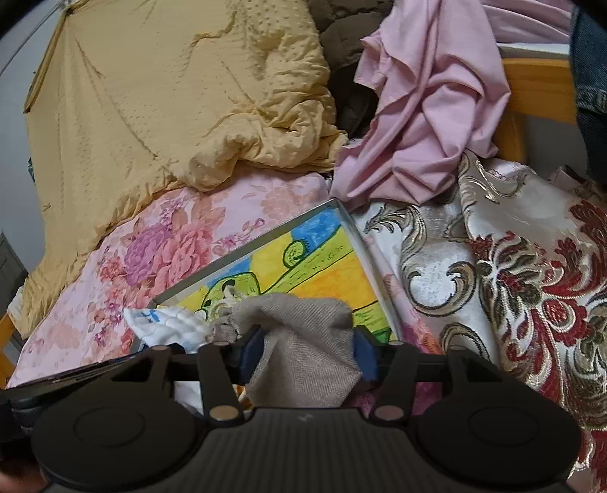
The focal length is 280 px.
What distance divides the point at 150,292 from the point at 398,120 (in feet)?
1.563

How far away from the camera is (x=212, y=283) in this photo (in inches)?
16.06

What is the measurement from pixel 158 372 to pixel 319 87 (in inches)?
19.85

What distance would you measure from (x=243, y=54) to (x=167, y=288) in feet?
1.894

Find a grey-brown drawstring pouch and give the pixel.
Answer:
(303, 341)

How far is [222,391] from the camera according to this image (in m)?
0.065

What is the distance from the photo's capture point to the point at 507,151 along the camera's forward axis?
223mm

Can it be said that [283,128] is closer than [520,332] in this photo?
No

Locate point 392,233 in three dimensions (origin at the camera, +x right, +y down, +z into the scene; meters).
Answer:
(0.088, -0.032, 0.283)

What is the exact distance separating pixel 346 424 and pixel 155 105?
32.04 inches

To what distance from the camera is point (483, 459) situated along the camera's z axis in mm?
35

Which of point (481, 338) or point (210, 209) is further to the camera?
point (210, 209)

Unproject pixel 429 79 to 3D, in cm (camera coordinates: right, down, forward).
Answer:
(12.2, -18.4, 21.7)

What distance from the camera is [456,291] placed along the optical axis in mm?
164

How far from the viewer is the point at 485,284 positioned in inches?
5.29

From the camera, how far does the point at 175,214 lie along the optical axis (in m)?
0.511

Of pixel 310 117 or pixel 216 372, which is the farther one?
pixel 310 117

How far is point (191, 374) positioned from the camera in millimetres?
84
